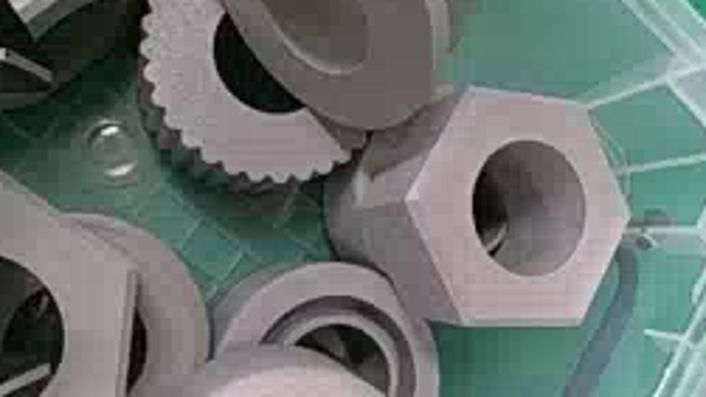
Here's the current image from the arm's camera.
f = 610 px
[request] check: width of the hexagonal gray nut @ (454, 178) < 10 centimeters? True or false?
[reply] True.
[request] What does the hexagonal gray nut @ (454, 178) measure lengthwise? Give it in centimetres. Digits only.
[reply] 12.1
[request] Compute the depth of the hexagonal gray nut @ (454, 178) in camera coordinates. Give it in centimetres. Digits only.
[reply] 21.5
